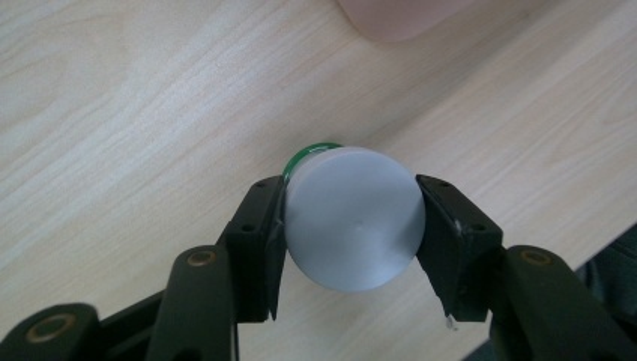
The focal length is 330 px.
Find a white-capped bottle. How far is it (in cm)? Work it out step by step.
Position in the image: (350, 217)
Edge pixels: (353, 146), (353, 291)
Span in pixels = 291 - 146 = 145 px
Actual span ≈ 3.6 cm
Distance from the camera = focal length · actual span / span in pixels = 330 · 3.6 / 145 = 8.2 cm
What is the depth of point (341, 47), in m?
0.157
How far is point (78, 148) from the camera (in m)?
0.143
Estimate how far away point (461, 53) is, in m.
0.168
